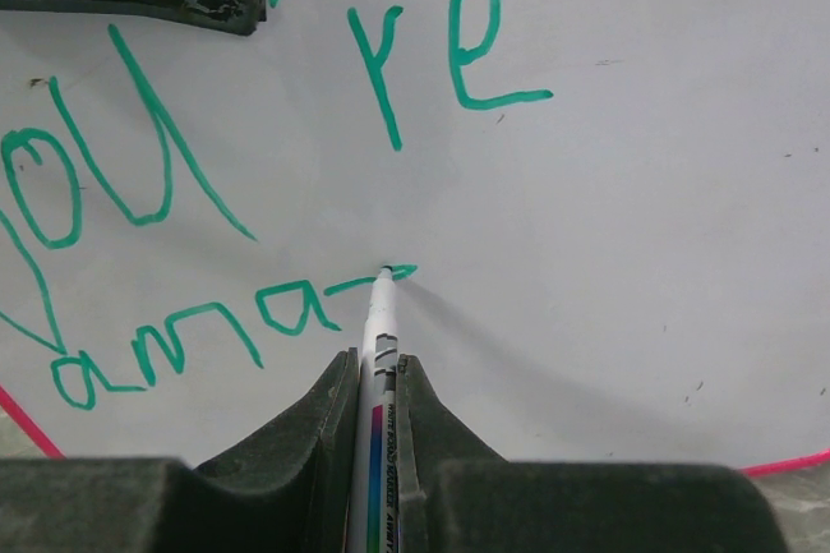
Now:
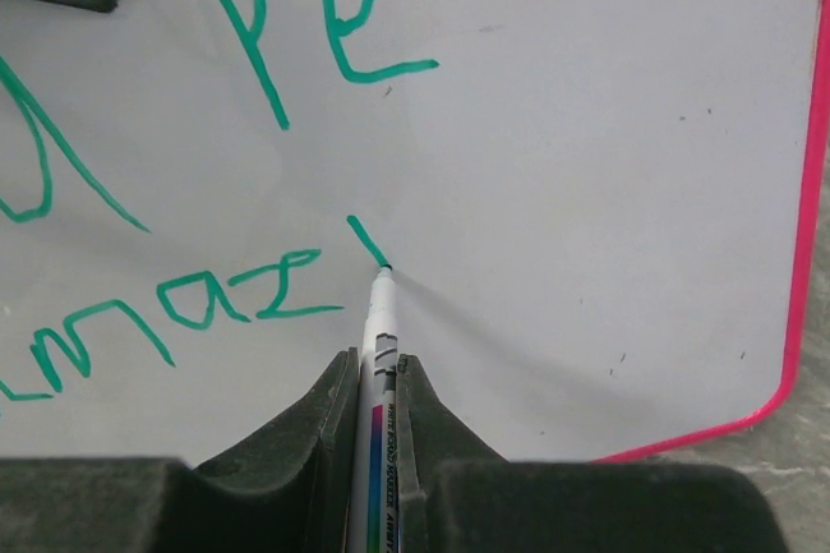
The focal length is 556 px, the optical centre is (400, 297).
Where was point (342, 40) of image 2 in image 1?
[463, 68]
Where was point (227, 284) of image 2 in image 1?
[323, 293]
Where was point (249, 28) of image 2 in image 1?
[375, 54]
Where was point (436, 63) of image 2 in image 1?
[550, 93]
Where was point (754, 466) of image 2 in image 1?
[820, 502]
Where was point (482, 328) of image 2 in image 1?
[563, 349]
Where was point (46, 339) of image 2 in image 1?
[147, 335]
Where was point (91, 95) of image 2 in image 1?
[220, 111]
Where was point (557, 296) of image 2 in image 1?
[641, 323]
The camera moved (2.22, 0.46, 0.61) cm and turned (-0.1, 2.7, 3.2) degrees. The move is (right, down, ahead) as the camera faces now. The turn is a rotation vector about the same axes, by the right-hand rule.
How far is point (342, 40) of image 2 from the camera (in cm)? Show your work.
Match in image 1: (463, 68)
Lens distortion: small
Corrected for the turn = (463, 68) rotated by (0.1, -2.7, -3.2) degrees = (424, 65)
Shift in x = 424 − 342 = 82 px
Pixels from centre = 424 − 400 = 24 px
Depth = (focal length × move right − pixels from centre × move ahead) / shift = (556 × 2.22 − 24 × 0.61) / 82 = (1234.32 − 14.64) / 82 = 1219.68 / 82 = 14.9 cm
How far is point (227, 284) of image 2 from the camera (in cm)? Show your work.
Match in image 1: (323, 293)
Lens distortion: small
Corrected for the turn = (323, 293) rotated by (0.1, -2.7, -3.2) degrees = (296, 297)
Shift in x = 296 − 227 = 69 px
Pixels from centre = 296 − 400 = -104 px
Depth = (focal length × move right − pixels from centre × move ahead) / shift = (556 × 2.22 − (-104) × 0.61) / 69 = (1234.32 − (-63.44)) / 69 = 1297.76 / 69 = 18.8 cm
